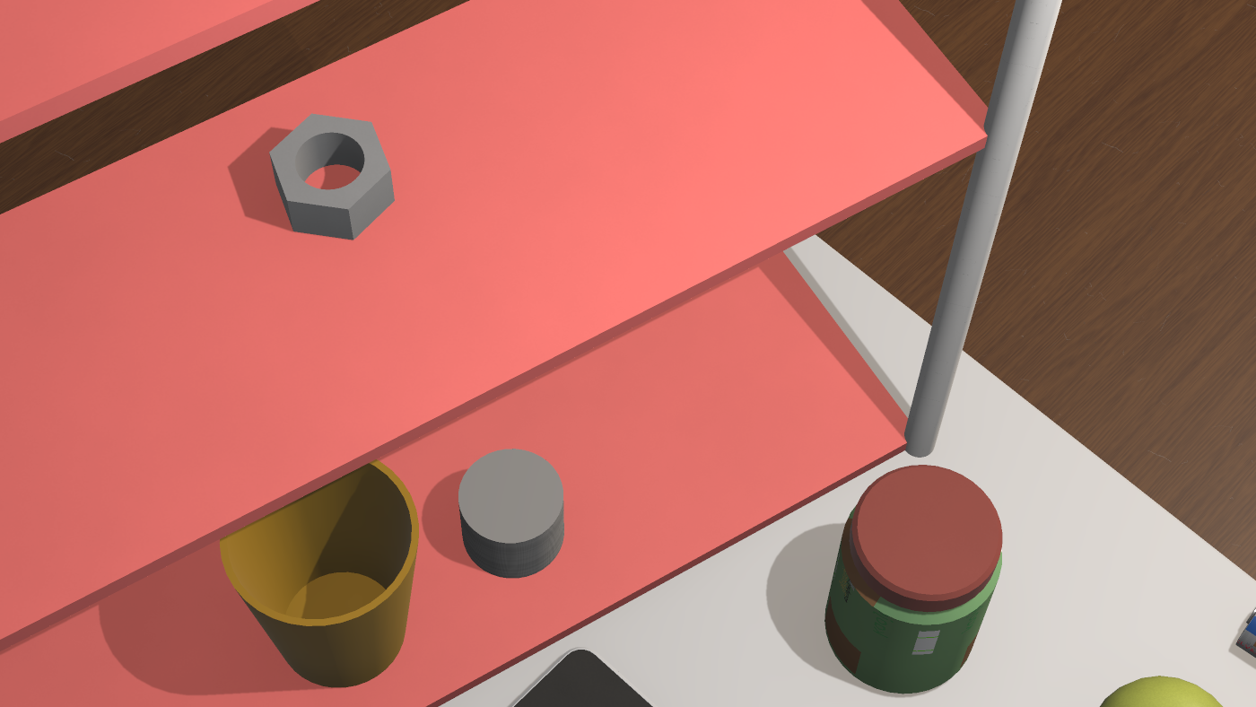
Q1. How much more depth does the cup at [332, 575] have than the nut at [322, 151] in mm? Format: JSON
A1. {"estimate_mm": 191}

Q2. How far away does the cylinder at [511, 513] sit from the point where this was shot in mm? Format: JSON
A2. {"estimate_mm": 1000}

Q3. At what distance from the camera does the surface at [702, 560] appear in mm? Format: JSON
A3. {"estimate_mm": 1038}

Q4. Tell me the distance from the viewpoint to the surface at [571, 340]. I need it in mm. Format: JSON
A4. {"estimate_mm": 803}

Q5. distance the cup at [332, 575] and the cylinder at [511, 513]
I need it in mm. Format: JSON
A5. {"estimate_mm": 89}

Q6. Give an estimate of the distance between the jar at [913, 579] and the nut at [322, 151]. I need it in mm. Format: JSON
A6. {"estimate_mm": 297}

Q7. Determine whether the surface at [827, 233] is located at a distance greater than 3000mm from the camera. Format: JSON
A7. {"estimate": false}

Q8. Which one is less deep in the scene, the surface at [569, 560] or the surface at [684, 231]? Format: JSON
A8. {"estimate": "surface at [684, 231]"}

